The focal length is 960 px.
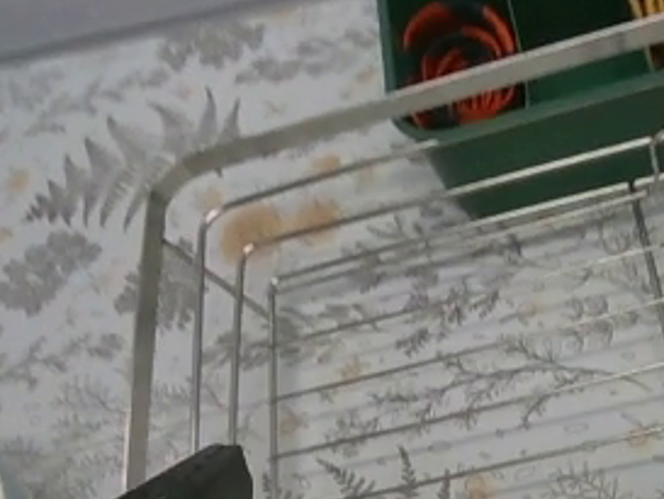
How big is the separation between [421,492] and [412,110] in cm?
17.5

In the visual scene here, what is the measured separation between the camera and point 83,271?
60.5cm

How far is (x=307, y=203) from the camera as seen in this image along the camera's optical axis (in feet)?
1.85

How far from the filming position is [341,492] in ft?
1.50

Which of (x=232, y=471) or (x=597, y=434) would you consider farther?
(x=597, y=434)

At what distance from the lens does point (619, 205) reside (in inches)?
18.77

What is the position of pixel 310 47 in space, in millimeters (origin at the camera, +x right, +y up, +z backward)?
(-11, 127, -634)

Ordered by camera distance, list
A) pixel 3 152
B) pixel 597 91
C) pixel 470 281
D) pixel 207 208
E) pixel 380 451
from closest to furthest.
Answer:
pixel 597 91, pixel 380 451, pixel 470 281, pixel 207 208, pixel 3 152

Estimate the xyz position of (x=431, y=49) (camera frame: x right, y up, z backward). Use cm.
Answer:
(5.3, 10.4, -51.0)

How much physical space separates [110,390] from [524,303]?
234mm

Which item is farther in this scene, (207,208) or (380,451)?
(207,208)

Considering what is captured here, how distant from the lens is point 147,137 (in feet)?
2.12

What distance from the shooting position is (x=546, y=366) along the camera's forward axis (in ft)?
1.47

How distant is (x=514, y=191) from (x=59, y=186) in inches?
12.56

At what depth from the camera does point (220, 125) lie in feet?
2.06

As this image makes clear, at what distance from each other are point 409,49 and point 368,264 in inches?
4.48

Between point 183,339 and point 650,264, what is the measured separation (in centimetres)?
25.7

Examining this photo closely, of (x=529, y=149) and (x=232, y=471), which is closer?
(x=232, y=471)

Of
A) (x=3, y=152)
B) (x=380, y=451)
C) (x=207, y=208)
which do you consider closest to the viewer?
(x=380, y=451)

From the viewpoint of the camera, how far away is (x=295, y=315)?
0.53m

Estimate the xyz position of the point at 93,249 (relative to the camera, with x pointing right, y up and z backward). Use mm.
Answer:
(-141, -2, -612)

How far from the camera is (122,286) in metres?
0.59

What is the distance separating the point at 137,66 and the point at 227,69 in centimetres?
7.4
